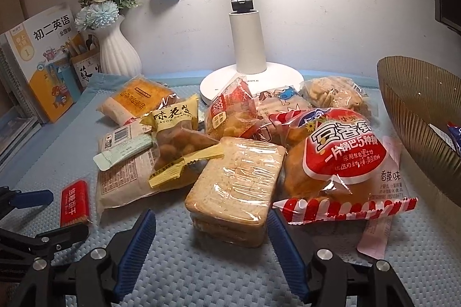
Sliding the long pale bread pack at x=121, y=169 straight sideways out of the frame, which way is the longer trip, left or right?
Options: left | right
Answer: right
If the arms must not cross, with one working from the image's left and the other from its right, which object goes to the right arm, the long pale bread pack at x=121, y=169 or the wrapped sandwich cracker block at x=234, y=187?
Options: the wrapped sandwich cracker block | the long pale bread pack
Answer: the wrapped sandwich cracker block
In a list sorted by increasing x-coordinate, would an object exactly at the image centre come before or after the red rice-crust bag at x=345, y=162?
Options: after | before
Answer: before
